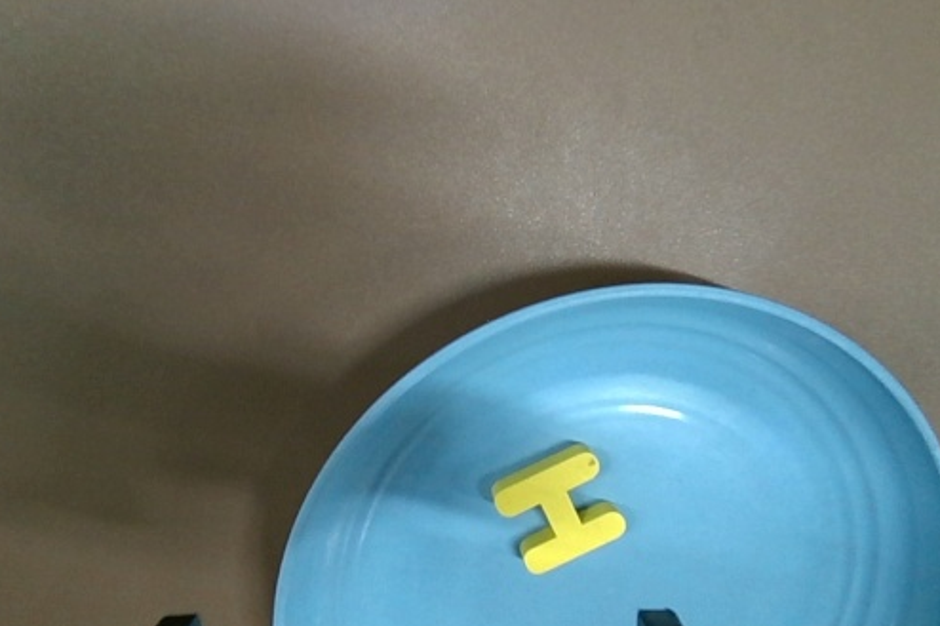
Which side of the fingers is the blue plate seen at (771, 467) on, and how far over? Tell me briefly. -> Approximately 10.1 centimeters to the right.
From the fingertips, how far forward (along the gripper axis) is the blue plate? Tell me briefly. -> 5.6 centimeters more.
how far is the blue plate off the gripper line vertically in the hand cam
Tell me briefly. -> Estimate: 1.9 centimeters up.
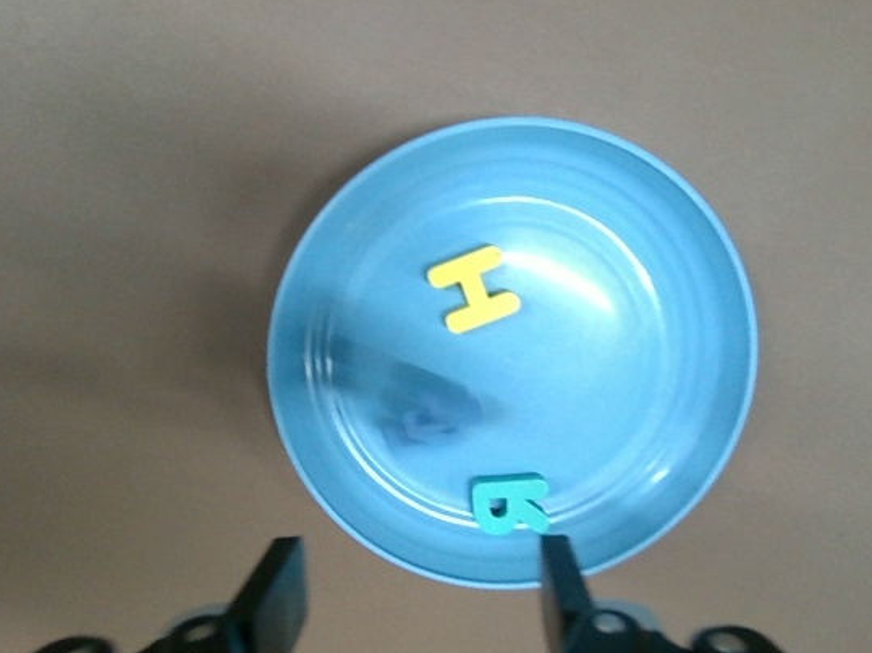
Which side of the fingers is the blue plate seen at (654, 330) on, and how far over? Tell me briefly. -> Approximately 9.4 centimeters to the right.
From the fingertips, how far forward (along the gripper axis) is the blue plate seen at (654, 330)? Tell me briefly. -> 11.1 centimeters more.
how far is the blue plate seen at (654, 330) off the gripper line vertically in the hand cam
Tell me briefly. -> Estimate: 4.8 centimeters up.
